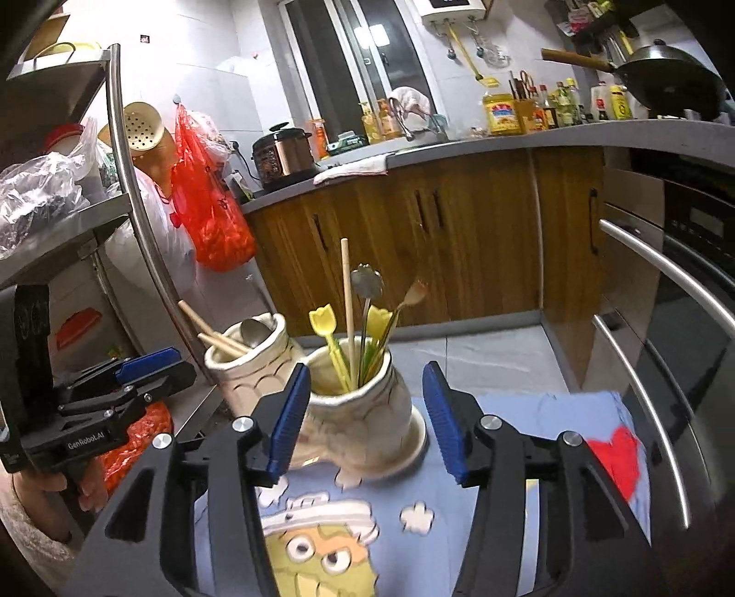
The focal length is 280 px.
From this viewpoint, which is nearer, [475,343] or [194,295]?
[194,295]

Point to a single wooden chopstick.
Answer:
[347,294]

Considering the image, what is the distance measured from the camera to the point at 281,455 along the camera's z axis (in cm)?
7.5

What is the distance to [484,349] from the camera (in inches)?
42.43

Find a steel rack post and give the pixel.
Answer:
(137, 205)

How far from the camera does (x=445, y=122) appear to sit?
116.8 centimetres

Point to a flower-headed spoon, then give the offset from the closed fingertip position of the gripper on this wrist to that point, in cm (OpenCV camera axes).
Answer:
(366, 280), offset (0.1, -5.2, 8.0)

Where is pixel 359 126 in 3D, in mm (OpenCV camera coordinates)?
(-30, -1032, 1439)

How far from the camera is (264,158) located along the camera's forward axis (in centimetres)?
106.1

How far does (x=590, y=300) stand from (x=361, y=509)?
2.237ft

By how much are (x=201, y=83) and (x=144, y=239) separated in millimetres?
1067

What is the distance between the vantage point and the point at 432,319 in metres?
1.181

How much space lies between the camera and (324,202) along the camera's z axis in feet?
3.373

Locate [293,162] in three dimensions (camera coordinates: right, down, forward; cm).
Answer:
(-30.9, -61.3, 111.1)

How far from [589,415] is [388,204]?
0.918 metres

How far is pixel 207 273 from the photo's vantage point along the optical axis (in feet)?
3.095

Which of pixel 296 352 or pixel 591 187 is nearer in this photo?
pixel 296 352

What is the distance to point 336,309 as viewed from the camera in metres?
1.262

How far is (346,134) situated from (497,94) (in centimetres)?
87.2

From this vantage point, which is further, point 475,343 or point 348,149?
point 348,149
